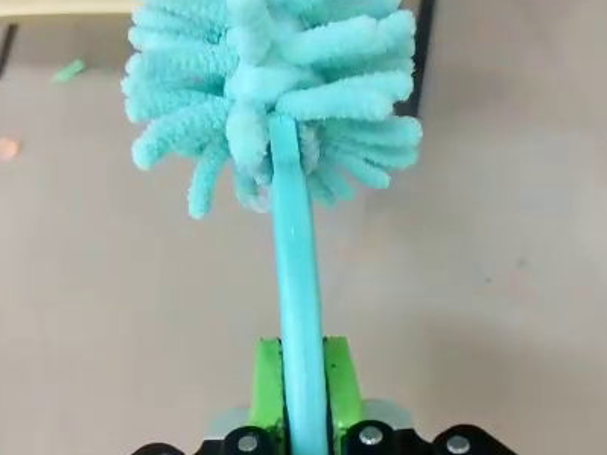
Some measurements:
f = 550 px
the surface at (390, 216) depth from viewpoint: 376mm
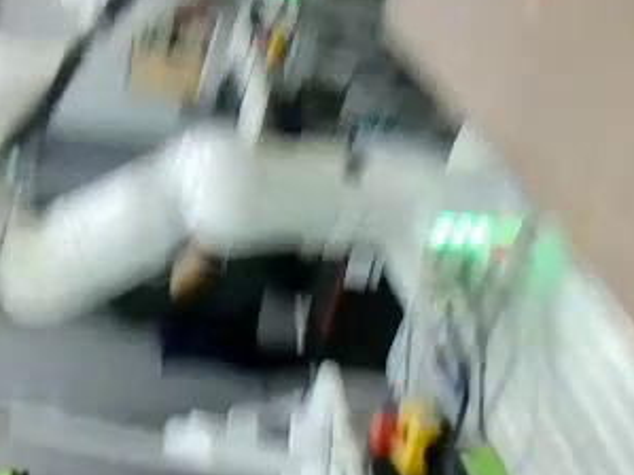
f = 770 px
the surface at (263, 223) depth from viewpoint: 845mm
